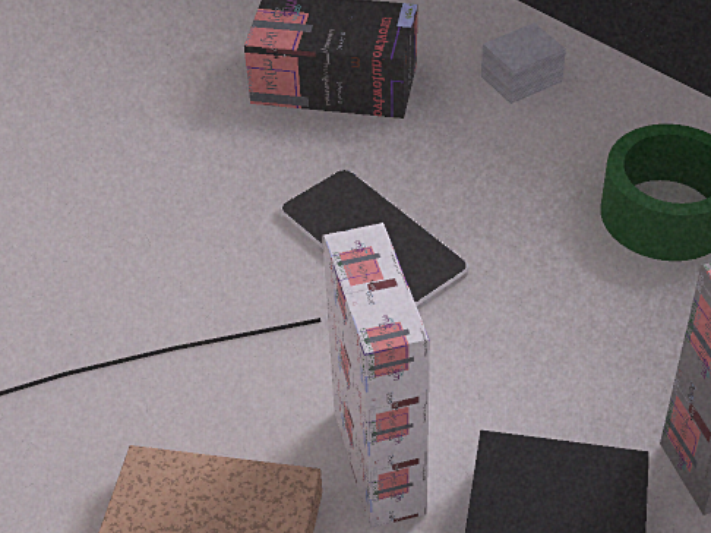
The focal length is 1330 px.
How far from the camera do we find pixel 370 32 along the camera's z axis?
1.081 meters

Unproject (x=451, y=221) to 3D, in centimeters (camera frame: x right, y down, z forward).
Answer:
(7.4, -3.4, 101.7)

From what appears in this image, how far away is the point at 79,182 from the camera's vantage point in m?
1.059

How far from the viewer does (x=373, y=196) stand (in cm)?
102.6

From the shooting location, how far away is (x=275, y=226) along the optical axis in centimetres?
101.9

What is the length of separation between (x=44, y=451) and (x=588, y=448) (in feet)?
1.163

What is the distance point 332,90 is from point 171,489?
40.1cm

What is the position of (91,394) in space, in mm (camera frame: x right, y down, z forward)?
(-180, 87, 912)

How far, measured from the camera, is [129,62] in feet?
3.818

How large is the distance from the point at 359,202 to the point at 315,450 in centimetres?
22.7

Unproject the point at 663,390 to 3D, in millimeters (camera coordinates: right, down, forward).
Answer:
(210, 84, 899)

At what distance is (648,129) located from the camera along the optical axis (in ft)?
3.318

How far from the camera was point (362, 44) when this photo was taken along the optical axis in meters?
1.071

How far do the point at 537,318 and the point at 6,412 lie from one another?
1.224ft

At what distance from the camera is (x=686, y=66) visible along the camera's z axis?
4.365 ft

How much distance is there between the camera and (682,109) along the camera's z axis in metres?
1.101
